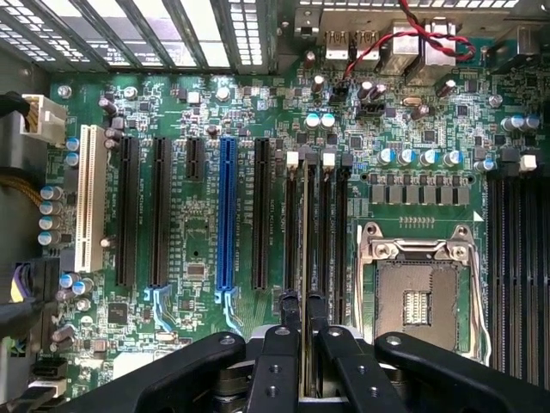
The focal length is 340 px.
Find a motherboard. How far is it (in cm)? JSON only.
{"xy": [226, 178], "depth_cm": 19.9}
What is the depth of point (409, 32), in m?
0.18
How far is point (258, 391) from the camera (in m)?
0.08
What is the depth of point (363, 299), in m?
0.20
